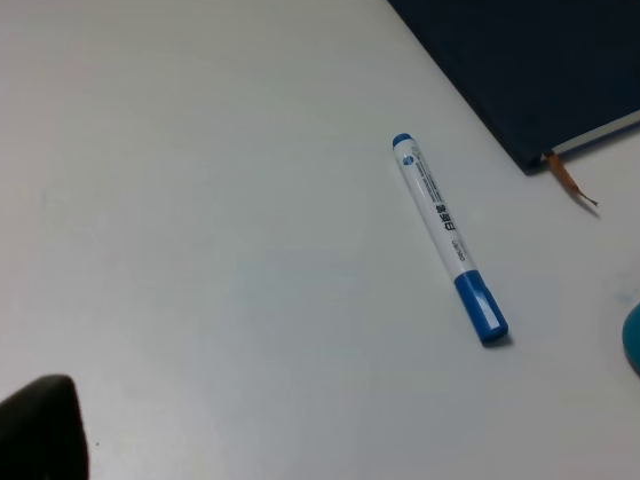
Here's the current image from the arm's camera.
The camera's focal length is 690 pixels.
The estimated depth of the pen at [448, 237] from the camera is 391 mm.
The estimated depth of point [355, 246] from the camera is 405 mm.
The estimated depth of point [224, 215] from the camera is 418 mm.
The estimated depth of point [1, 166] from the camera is 439 mm.
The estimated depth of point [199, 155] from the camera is 442 mm.
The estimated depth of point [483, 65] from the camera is 473 mm.
